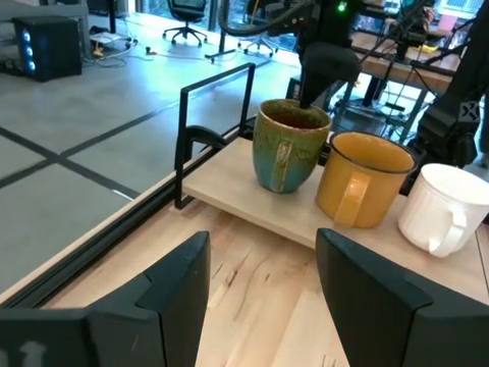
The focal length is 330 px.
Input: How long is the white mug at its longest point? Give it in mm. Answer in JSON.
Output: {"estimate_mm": 111}
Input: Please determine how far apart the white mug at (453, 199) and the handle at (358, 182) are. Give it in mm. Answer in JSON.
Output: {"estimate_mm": 103}
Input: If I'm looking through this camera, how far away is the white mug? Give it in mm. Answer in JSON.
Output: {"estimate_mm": 364}
